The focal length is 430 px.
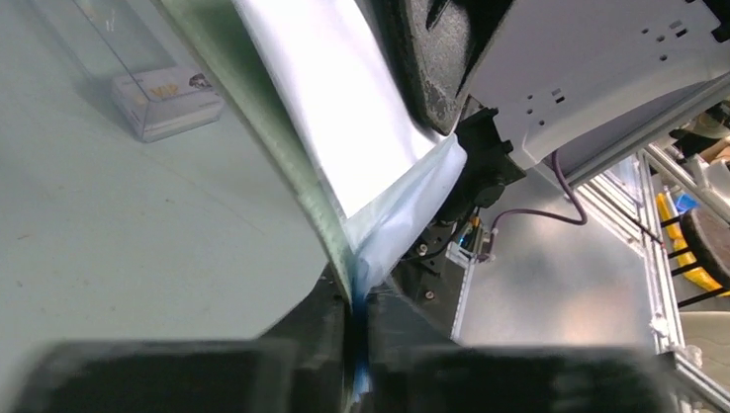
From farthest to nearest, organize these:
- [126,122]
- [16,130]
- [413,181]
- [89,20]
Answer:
[89,20]
[126,122]
[16,130]
[413,181]

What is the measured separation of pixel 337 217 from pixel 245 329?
299 mm

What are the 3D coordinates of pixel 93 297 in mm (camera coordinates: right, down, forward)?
(-207, 70, 321)

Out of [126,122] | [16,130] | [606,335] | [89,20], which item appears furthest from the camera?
[606,335]

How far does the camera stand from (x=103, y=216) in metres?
0.355

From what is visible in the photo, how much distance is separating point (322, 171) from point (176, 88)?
38.3 cm

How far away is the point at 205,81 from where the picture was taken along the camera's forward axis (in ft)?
1.466

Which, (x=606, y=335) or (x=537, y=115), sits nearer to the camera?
(x=537, y=115)

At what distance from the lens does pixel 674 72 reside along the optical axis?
1.193 ft

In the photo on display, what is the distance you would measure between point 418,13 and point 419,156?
4.7cm

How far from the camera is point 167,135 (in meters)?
0.424

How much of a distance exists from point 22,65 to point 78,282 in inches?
8.56

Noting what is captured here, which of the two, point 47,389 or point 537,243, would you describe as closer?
point 47,389

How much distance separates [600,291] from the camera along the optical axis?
0.688 meters

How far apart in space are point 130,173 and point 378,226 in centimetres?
34.9

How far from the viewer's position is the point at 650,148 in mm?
1137

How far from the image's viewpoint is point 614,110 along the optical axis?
0.396 meters

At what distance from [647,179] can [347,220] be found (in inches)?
46.44

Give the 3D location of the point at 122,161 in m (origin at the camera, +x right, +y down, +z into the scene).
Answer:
(-0.222, -0.041, 0.387)

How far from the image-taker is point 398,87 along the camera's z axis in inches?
5.33

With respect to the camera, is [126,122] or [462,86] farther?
[126,122]

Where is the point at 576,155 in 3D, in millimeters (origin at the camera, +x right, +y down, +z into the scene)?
(389, -94, 782)

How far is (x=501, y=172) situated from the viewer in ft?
1.504
